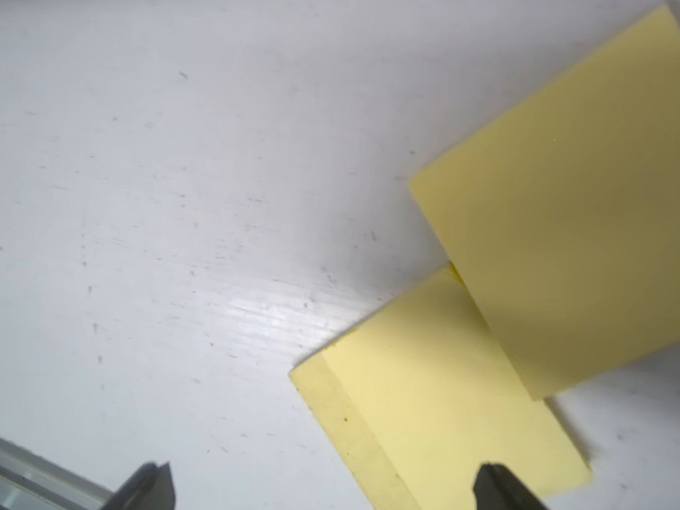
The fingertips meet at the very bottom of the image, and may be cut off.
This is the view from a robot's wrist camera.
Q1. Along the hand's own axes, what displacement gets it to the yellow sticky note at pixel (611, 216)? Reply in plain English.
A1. Approximately 8 centimetres right, 4 centimetres up and 5 centimetres forward.

